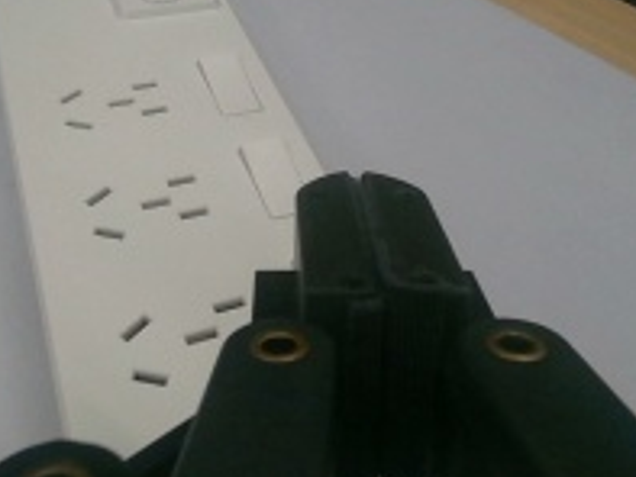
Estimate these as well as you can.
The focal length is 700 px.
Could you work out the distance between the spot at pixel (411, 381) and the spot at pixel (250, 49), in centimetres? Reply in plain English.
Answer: They're about 18.5 centimeters apart.
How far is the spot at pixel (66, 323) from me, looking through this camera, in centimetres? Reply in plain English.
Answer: 16.5 centimeters, roughly.
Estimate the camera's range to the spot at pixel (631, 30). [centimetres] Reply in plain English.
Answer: 36.7 centimeters.
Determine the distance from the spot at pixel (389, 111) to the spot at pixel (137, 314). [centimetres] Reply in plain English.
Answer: Roughly 14.1 centimeters in a straight line.
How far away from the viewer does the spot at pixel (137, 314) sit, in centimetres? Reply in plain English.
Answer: 16.8 centimeters.
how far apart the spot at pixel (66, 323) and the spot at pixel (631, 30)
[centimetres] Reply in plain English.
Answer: I get 32.7 centimeters.
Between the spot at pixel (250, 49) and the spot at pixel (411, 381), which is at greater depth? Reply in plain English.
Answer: The spot at pixel (250, 49), by depth.
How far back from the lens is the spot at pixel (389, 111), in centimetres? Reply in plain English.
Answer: The camera is 27.0 centimeters from the spot at pixel (389, 111).
